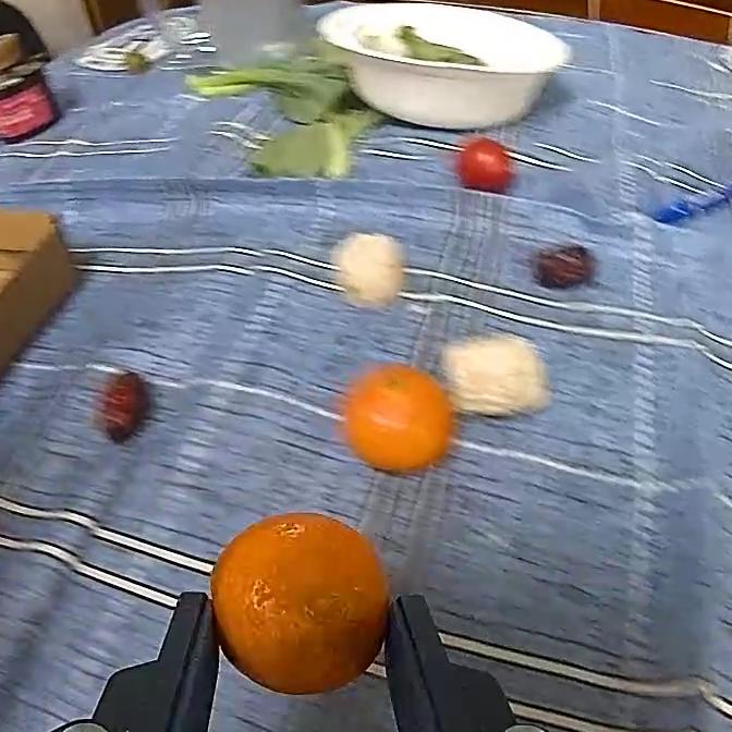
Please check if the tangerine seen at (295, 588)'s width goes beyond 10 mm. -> yes
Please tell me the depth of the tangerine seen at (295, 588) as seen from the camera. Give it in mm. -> around 110 mm
